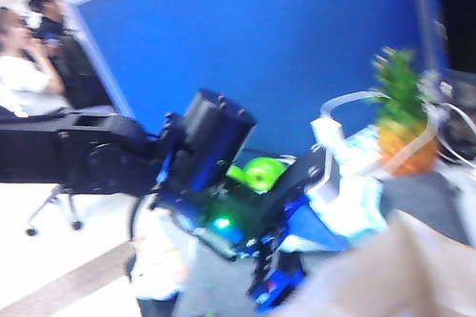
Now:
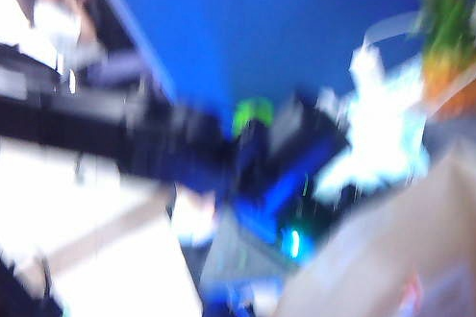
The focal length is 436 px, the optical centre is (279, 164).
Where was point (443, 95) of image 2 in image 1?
[397, 158]
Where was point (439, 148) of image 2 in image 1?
[393, 208]
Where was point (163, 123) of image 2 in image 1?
moved
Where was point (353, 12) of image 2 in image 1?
[317, 84]
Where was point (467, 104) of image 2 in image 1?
[417, 167]
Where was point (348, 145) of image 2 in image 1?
moved
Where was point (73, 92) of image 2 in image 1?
moved
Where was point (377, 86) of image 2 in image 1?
[338, 149]
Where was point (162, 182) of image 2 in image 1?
moved
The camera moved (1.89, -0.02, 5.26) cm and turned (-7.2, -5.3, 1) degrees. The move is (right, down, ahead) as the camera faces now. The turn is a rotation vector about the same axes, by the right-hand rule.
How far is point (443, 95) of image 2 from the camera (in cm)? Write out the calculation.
Match in image 1: (397, 158)
Lens distortion: small
Corrected for the turn = (397, 158) rotated by (7.2, 5.3, -1) degrees = (442, 99)
Disparity in y = 99 − 95 = 4 px, too small to triangulate
Depth by eye ≈ 64.9 cm
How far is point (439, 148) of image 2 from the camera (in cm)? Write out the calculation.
Match in image 1: (393, 208)
Lens distortion: small
Corrected for the turn = (393, 208) rotated by (7.2, 5.3, -1) degrees = (437, 151)
Disparity in y = 151 − 148 = 3 px, too small to triangulate
Depth by eye ≈ 61.4 cm
